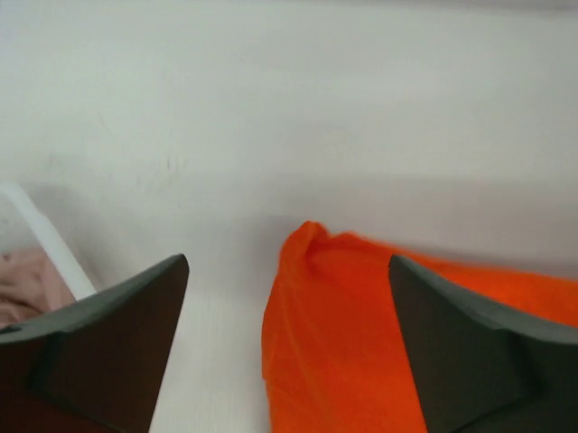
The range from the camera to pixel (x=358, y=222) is 389 millimetres.
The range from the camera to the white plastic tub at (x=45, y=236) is 299 millimetres.
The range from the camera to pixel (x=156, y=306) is 117 millimetres.
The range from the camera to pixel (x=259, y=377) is 370 millimetres.
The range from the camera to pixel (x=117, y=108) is 434 millimetres.
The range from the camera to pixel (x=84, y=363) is 77 millimetres.
